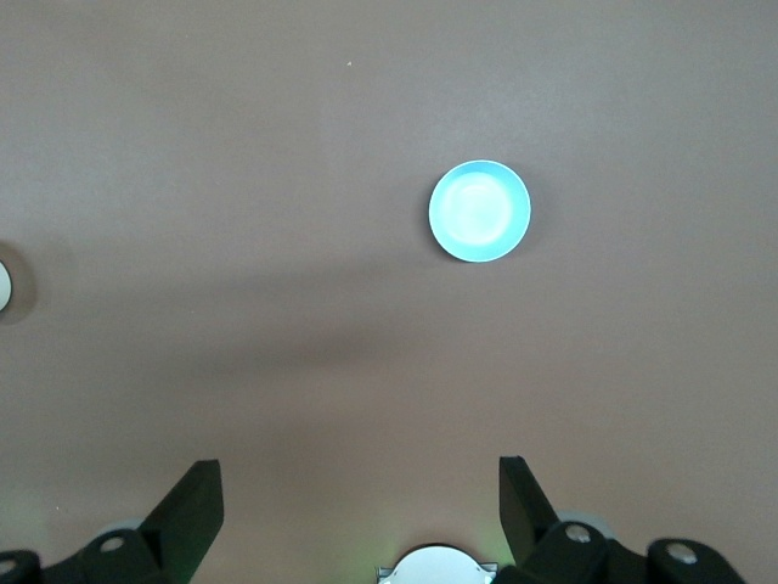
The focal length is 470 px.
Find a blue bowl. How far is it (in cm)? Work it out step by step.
Location: (478, 212)
Endpoints: (428, 211), (530, 211)
Span in the image = 530 - 428 = 102 px
True span ≈ 12.4 cm
Depth = focal length · true span / span in the image = 470 · 12.4 / 102 = 57.1 cm
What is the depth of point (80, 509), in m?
0.74
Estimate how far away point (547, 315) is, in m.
0.62
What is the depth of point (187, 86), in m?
0.58
